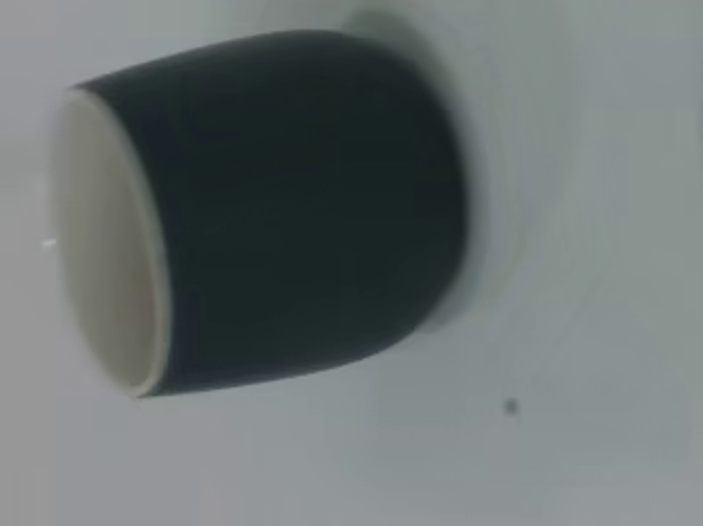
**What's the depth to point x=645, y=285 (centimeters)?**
30.7

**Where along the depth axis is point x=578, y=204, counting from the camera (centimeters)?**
32.2

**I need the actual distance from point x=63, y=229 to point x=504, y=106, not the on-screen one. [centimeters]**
12.6

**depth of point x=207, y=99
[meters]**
0.333

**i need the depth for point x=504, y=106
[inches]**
13.4

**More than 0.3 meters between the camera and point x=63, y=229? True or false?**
True

